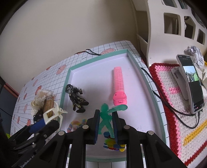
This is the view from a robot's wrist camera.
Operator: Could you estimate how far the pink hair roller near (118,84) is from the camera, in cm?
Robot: Depth: 17.6 centimeters.
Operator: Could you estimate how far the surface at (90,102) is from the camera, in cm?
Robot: Depth: 20.0 centimeters.
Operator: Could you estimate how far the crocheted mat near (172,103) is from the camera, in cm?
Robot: Depth: 13.8 centimeters.
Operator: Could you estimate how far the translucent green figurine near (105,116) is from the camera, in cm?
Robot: Depth: 11.5 centimeters.
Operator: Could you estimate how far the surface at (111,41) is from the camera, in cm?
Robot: Depth: 44.9 centimeters.
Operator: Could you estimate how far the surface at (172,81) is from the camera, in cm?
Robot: Depth: 17.2 centimeters.
